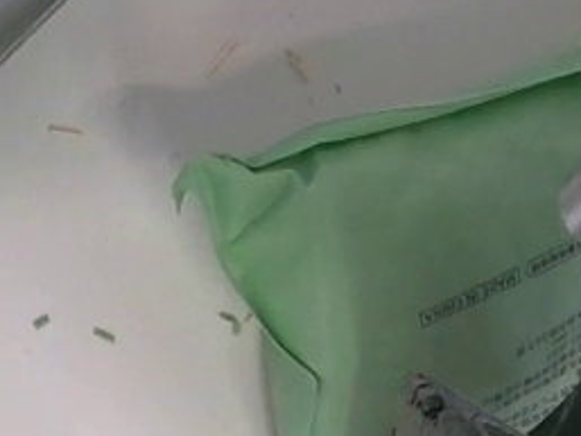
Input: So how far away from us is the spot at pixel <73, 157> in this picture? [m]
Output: 0.254
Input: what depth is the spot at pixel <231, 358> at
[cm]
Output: 27.6
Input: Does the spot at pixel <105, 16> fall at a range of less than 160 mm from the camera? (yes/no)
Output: No.
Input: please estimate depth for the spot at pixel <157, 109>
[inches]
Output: 10.5
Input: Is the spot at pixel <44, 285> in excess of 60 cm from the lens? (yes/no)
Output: No.
